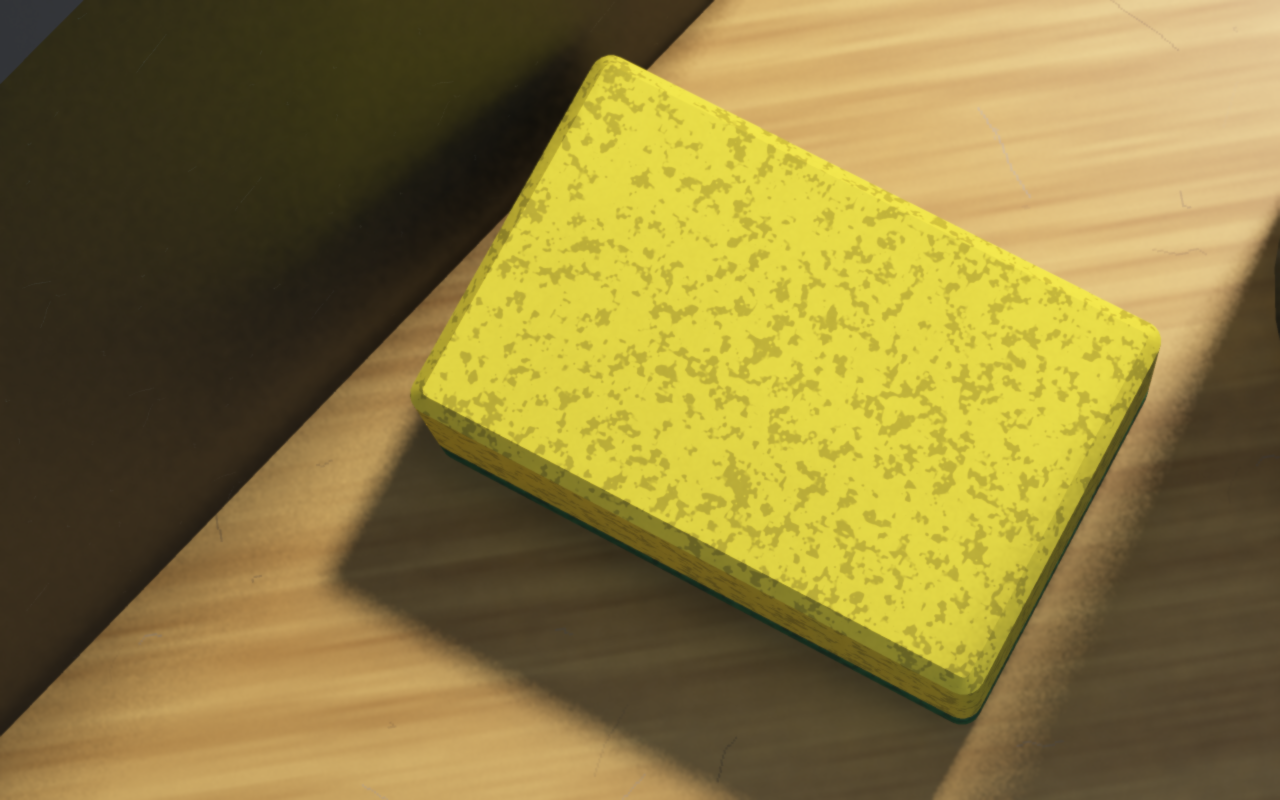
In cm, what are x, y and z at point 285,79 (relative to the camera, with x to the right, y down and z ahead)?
(-4.1, -3.7, 42.0)

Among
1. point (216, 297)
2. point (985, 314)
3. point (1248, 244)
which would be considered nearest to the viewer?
point (216, 297)

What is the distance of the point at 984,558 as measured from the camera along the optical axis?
0.478 metres

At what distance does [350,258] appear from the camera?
48.7 centimetres

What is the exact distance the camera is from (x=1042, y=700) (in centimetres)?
50.8

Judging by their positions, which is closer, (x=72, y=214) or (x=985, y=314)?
(x=72, y=214)

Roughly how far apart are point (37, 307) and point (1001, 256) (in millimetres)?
141

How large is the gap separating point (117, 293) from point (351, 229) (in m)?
0.057

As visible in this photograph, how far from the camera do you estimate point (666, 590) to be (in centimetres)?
51.6

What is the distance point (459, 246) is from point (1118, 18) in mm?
103

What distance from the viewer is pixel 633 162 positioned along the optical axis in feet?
1.621

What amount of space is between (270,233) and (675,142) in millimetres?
67

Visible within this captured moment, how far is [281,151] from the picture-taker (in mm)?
436

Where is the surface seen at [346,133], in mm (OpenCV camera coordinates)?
(-37, -33, 450)

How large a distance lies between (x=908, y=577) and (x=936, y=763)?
0.040 meters

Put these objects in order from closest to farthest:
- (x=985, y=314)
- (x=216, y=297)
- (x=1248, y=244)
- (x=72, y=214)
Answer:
(x=72, y=214), (x=216, y=297), (x=985, y=314), (x=1248, y=244)

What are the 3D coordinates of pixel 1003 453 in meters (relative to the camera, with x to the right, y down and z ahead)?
(0.049, 0.007, 0.481)

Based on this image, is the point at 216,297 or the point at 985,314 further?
the point at 985,314

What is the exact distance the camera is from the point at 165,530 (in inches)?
20.07

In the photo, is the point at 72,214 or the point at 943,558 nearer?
the point at 72,214

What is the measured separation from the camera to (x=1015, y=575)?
1.566 ft

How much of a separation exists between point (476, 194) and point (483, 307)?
2.6cm

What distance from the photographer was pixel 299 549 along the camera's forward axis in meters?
0.521
